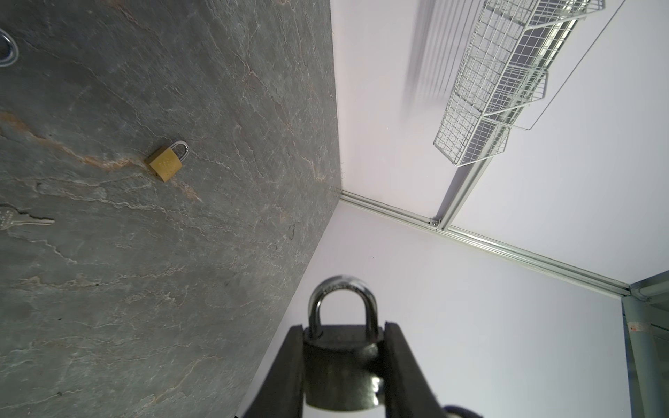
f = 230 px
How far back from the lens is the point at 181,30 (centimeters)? Approximately 21.7 centimeters.
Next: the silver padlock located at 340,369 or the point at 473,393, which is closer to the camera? The silver padlock located at 340,369.
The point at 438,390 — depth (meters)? Approximately 0.642 meters.
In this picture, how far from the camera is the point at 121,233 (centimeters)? Approximately 21.9 centimeters.
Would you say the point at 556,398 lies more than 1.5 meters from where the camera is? No.
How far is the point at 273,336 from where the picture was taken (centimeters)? Approximately 66.5 centimeters.
